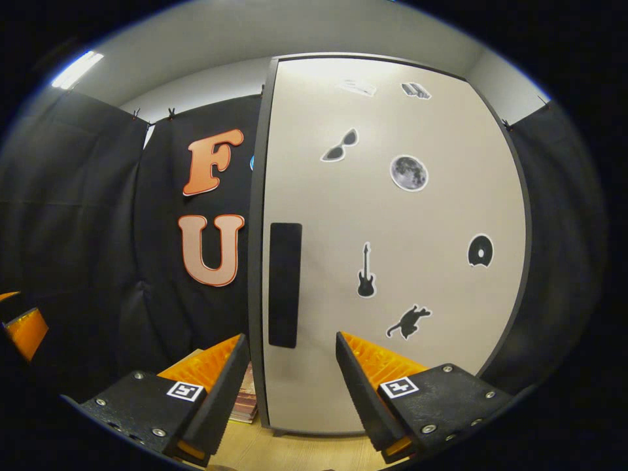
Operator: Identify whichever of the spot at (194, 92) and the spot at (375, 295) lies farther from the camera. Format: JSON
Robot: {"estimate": "spot at (194, 92)"}
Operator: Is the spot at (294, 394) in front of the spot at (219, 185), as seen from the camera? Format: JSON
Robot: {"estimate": true}
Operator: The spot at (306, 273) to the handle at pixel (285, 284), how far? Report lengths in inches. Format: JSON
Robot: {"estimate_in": 1.2}
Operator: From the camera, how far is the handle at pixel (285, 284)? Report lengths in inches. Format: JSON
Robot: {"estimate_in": 8.3}
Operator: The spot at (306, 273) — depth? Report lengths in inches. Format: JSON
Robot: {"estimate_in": 9.2}
